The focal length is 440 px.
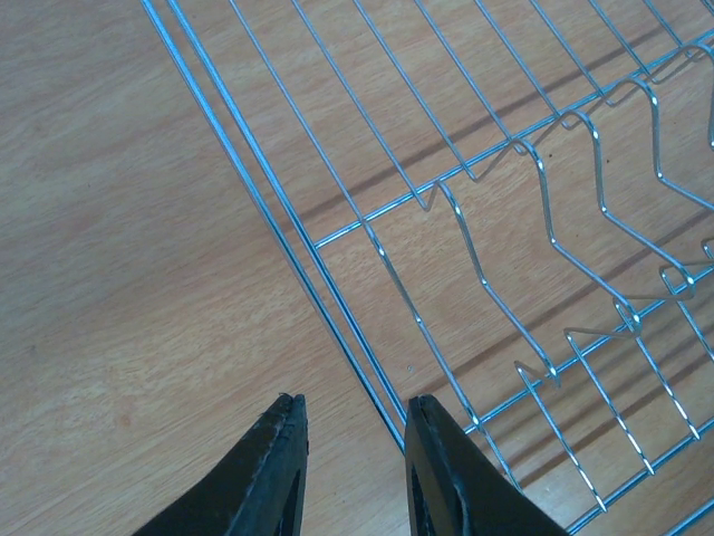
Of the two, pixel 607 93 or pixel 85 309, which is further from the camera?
pixel 607 93

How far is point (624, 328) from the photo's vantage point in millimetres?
240

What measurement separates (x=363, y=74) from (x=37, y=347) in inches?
8.85

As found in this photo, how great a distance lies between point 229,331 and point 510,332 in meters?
0.148

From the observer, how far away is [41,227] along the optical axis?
0.223 meters

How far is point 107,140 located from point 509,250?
227mm

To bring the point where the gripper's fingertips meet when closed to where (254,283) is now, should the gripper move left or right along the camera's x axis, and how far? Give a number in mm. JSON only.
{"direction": "left", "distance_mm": 52}

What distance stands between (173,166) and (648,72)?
0.950 ft

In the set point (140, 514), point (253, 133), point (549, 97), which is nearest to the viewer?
point (140, 514)

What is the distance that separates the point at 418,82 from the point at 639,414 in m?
0.222

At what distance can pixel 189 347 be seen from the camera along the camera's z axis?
8.60 inches

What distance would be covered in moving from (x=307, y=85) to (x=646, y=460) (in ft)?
0.897

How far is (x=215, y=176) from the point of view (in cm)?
23.5

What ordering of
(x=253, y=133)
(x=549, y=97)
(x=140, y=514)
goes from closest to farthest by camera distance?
(x=140, y=514)
(x=253, y=133)
(x=549, y=97)

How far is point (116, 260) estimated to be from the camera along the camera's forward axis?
0.223 m

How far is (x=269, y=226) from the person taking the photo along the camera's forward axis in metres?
0.229

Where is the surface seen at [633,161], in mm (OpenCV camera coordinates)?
(167, -62, 259)

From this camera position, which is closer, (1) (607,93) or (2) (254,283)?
(2) (254,283)

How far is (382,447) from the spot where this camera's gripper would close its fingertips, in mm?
137

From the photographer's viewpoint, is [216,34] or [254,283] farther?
[216,34]

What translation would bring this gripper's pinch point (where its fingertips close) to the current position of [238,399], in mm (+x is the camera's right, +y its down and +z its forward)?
(-58, 33, 121)

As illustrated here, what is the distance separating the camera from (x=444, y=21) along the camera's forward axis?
0.867 feet

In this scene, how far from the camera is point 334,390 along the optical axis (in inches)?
8.71

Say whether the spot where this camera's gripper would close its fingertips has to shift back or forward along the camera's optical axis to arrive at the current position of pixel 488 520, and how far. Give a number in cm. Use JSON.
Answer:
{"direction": "back", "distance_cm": 4.4}

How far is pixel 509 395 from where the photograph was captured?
0.749ft

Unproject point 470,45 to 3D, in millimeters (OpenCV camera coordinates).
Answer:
(71, -133, 263)

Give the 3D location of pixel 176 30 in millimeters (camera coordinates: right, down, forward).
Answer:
(-101, -134, 248)
